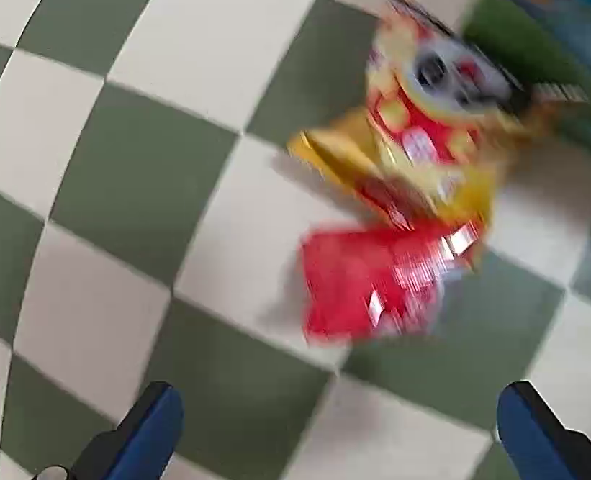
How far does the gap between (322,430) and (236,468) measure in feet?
0.15

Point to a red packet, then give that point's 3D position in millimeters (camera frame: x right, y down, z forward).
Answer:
[371,281], at (31, 17, 177)

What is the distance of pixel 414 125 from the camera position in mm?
175

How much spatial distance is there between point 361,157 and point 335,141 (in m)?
0.01

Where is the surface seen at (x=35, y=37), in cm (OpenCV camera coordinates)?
(-15.2, -11.7, 20.4)

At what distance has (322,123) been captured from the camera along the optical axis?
0.18 metres

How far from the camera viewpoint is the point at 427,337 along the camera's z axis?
178 millimetres

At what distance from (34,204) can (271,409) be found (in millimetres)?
158

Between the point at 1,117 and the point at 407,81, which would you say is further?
the point at 1,117

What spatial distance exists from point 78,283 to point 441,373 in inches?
6.85

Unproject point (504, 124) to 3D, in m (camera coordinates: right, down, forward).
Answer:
(0.089, -0.051, 0.171)

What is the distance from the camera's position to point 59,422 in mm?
199

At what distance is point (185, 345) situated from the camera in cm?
19.0

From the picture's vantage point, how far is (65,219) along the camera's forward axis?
19.8 centimetres

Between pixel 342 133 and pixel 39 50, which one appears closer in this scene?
pixel 342 133

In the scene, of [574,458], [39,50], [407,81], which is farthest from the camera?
[39,50]

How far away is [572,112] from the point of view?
166mm

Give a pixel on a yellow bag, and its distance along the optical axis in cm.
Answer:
(422, 134), 17.5 cm

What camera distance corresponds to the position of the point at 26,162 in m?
0.20
